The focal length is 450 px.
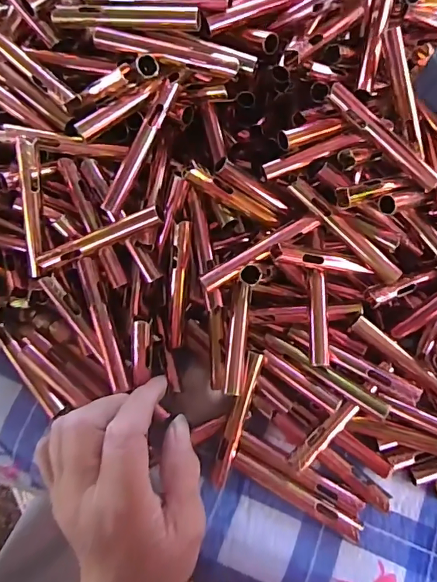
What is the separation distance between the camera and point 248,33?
0.27 meters

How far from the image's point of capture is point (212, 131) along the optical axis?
0.28 metres

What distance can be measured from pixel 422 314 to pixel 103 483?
0.663ft

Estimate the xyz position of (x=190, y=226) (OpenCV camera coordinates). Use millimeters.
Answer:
(-17, -40, 274)

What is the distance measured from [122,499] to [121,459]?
19mm

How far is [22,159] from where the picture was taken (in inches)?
9.96

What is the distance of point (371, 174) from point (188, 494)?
22.1 centimetres

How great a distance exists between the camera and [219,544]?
285mm

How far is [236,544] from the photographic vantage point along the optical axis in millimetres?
284

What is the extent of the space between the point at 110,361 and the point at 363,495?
170 mm

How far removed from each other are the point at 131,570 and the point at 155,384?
9.2 centimetres

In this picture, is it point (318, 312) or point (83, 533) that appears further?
point (318, 312)

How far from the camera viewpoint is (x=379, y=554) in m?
0.28

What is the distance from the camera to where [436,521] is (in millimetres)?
283

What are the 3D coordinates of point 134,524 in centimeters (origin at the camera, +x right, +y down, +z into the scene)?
(-4.2, 11.5, 23.8)

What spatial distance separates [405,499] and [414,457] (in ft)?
0.09

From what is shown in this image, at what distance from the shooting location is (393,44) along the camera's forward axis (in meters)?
0.26

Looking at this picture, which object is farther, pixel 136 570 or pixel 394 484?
pixel 394 484

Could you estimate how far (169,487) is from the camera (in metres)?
0.26

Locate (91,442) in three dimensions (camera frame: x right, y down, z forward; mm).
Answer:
(-66, 78, 245)

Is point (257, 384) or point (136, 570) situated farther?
point (257, 384)
